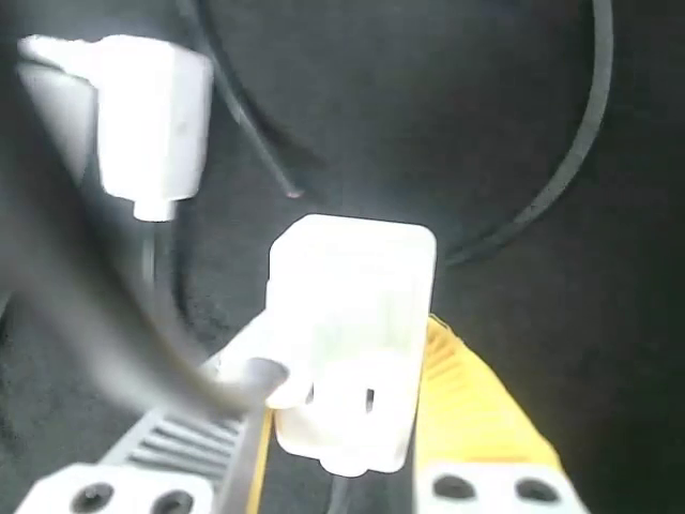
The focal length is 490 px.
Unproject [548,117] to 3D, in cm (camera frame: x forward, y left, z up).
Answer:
(16.7, -7.4, 4.5)

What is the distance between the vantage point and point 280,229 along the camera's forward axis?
0.602ft

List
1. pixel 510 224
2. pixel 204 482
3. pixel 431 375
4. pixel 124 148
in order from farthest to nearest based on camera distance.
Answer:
pixel 510 224, pixel 124 148, pixel 431 375, pixel 204 482

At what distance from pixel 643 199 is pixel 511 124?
0.05 m

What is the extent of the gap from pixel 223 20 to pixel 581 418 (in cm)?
19.9

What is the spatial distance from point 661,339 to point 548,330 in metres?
0.04

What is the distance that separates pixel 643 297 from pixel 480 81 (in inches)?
3.88

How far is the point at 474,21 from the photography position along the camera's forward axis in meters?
0.16

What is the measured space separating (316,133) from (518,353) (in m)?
0.11

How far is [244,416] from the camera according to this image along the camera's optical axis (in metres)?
0.09

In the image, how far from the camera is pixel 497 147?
170mm

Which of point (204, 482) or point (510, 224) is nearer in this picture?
point (204, 482)

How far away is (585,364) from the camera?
18.6cm

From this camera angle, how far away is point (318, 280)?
3.91 inches

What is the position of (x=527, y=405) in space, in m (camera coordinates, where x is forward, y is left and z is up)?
(0.192, -0.077, -0.061)

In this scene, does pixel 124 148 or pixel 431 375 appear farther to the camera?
pixel 124 148

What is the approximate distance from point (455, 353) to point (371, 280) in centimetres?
3.0

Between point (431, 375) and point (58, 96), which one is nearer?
point (431, 375)

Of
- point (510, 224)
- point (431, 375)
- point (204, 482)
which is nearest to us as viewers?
point (204, 482)

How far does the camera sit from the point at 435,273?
0.18 meters

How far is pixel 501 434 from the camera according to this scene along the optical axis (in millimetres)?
87

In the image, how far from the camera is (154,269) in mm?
192

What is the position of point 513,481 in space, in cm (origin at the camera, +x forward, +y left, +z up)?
(7.6, -2.8, -3.6)
